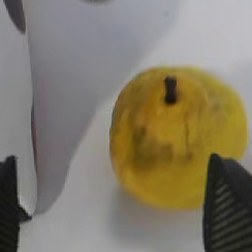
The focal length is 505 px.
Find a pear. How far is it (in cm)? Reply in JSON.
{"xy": [177, 134], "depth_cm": 21.2}
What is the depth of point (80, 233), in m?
0.260
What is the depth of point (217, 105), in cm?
23.3
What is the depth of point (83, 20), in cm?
35.4
